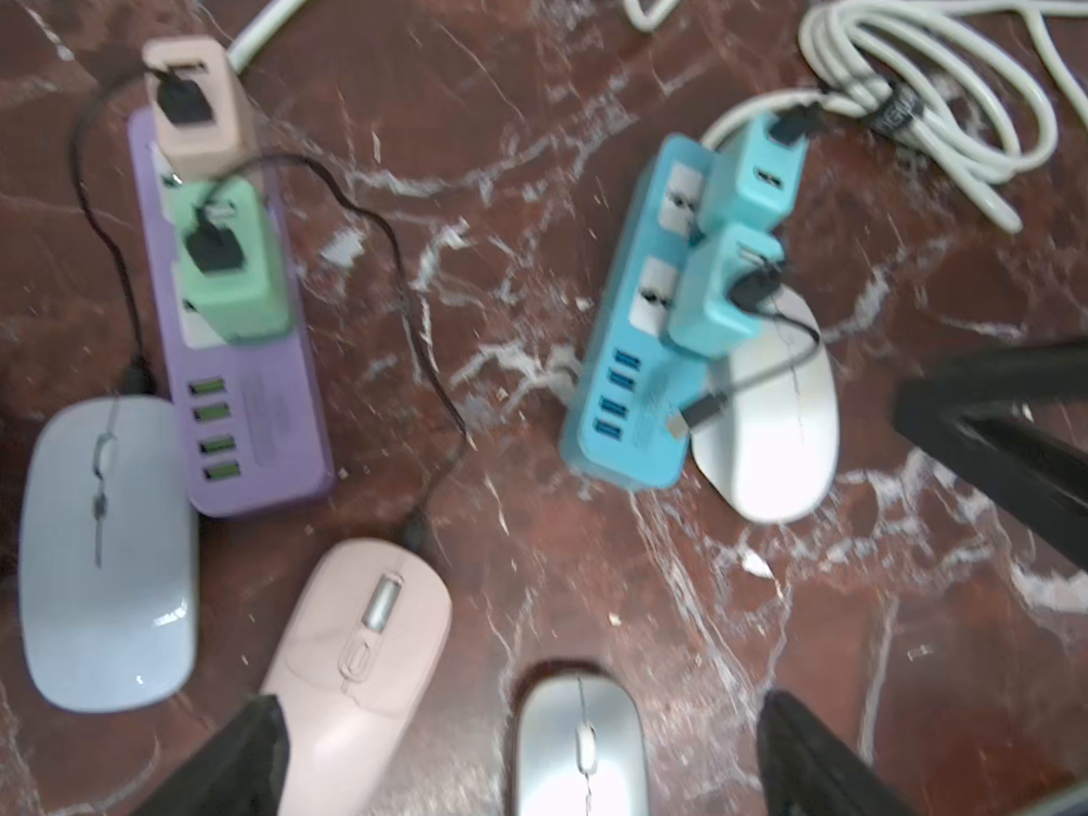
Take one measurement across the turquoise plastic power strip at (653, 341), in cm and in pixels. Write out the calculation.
Real size: about 16.0 cm
Edge pixels: (613, 481), (709, 152)
Size in pixels = sqrt((709 - 613)^2 + (481 - 152)^2) = 343 px
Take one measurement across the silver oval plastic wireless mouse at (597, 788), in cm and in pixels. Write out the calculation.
Real size: about 5.5 cm
Edge pixels: (514, 788), (646, 788)
Size in pixels = 646 - 514 = 132 px
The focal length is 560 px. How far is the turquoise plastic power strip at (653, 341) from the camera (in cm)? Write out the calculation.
Depth = focal length * real size / size in pixels = 560 * 16.0 / 343 = 26.1 cm
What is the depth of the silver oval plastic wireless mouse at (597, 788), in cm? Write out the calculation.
Depth = focal length * real size / size in pixels = 560 * 5.5 / 132 = 23.3 cm
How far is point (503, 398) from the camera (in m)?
0.269
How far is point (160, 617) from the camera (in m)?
0.208
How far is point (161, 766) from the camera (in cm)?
21.8
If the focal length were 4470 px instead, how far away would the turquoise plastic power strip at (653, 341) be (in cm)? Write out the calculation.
Depth = focal length * real size / size in pixels = 4470 * 16.0 / 343 = 208.5 cm
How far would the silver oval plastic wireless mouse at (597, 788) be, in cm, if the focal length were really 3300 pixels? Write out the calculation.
Depth = focal length * real size / size in pixels = 3300 * 5.5 / 132 = 137.5 cm
